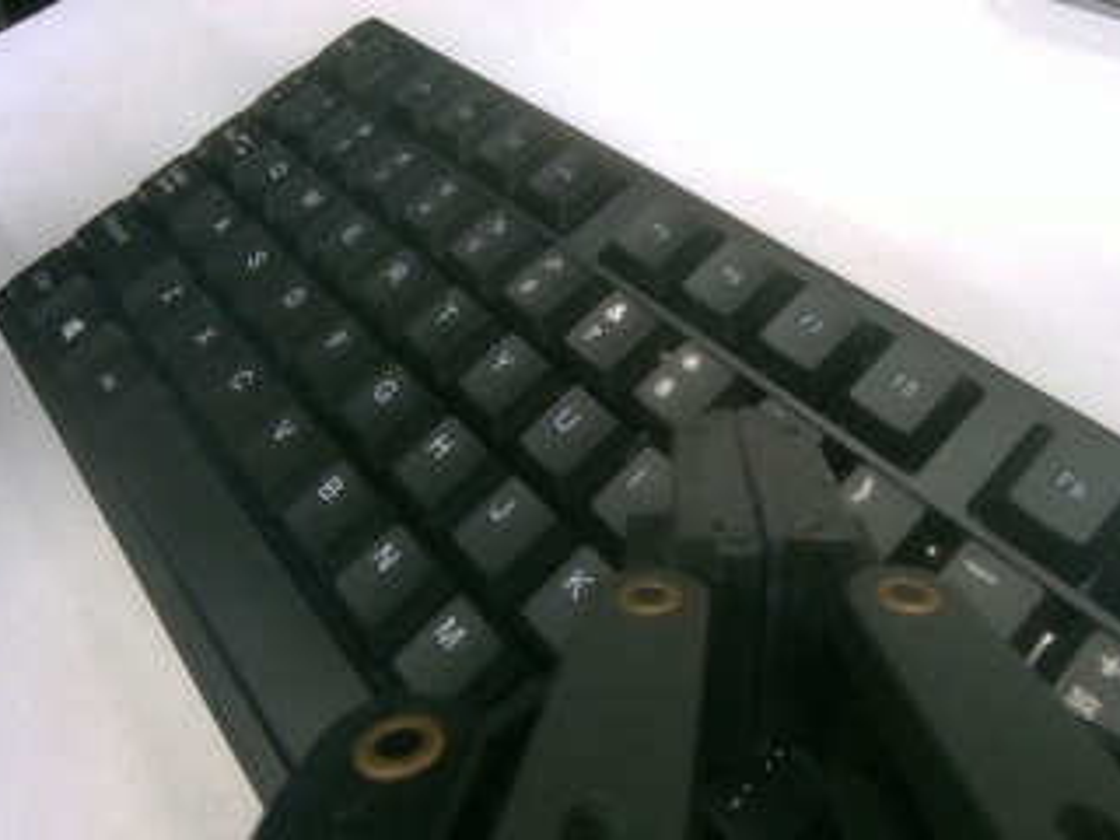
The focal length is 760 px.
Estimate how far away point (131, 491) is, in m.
0.15
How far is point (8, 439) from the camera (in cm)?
18.5
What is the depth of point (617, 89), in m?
0.21
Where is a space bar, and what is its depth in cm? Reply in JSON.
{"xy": [295, 673], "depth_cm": 12.0}
